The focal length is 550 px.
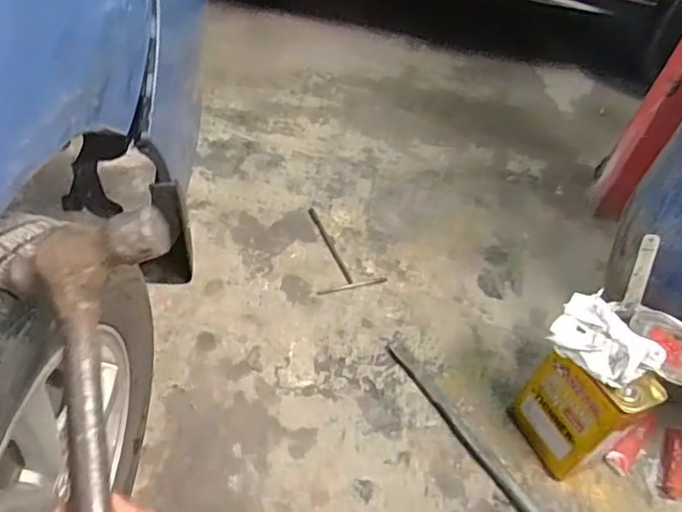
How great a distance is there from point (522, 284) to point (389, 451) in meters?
0.67

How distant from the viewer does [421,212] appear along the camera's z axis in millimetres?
1715

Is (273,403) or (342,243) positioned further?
(342,243)

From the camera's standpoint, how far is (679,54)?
4.516 ft

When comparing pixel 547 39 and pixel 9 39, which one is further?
pixel 547 39

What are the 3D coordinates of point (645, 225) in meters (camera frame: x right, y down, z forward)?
(0.673, -0.067, 1.278)

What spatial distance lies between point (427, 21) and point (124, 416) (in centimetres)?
227.0

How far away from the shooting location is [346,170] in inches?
70.97

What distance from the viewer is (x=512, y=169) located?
6.317 ft

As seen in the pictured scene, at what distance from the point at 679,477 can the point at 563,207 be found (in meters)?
0.89

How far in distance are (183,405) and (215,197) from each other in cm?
71.1

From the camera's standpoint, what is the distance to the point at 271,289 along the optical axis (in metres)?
1.39

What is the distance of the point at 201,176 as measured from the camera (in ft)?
5.53

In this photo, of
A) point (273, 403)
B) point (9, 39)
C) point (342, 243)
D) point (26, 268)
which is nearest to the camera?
point (9, 39)

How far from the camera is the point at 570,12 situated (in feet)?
7.36

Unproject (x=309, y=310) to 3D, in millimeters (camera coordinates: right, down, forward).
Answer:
(-80, 133, 1351)

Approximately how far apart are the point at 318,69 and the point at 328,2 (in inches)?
16.57

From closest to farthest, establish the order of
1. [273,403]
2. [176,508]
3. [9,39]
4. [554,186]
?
1. [9,39]
2. [176,508]
3. [273,403]
4. [554,186]

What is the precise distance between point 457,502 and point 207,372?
1.850ft

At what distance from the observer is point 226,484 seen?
99.3 centimetres

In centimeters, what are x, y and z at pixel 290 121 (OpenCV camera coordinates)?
(-19.1, -49.4, 205.3)

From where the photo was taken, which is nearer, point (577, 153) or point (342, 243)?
point (342, 243)

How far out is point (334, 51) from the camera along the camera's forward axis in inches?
96.92
